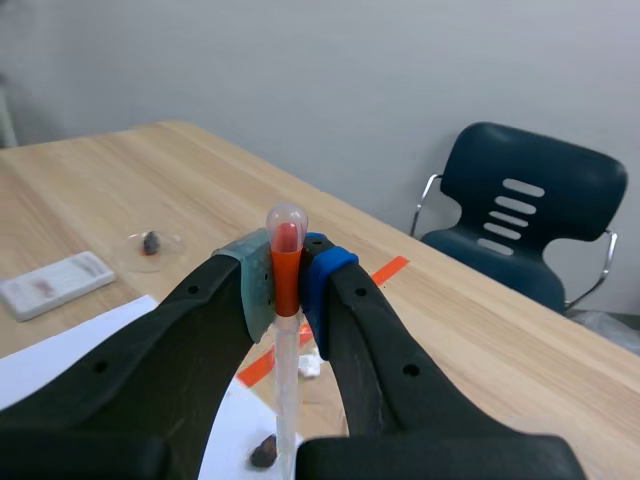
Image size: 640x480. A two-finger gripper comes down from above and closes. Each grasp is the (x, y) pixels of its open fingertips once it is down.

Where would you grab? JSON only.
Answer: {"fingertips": [[138, 242], [164, 248]]}

